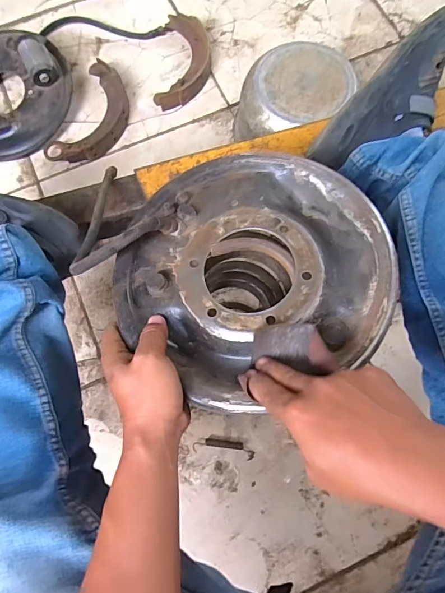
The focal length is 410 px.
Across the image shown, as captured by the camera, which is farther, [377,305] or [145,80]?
[145,80]

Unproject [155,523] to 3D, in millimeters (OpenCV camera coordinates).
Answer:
(-49, 166, 298)

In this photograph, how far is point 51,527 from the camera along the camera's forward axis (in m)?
0.323

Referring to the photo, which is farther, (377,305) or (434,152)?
(434,152)

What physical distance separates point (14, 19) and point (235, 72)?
1.567ft

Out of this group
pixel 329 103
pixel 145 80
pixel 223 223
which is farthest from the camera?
pixel 145 80

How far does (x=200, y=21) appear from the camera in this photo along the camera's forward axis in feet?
2.798

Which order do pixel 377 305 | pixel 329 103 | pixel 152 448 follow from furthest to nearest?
pixel 329 103 > pixel 377 305 > pixel 152 448

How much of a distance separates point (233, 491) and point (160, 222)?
0.443m

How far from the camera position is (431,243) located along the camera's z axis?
1.496ft

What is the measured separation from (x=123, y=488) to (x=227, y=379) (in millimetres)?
123

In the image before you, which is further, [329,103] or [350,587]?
[329,103]

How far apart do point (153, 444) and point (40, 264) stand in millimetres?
265

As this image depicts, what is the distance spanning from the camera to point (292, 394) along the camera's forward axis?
0.305 m

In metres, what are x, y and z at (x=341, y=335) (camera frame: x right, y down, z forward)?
(0.111, 0.036, 0.381)

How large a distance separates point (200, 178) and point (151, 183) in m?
0.158

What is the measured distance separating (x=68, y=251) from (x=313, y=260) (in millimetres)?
308

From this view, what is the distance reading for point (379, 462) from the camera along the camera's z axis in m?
0.242

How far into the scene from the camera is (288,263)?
1.318 feet

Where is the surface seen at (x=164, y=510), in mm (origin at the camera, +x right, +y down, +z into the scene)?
(-44, 163, 310)

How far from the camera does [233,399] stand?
35.2 centimetres

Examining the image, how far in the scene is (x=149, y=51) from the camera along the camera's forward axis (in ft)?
2.758

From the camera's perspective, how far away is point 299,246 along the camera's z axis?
1.320 ft
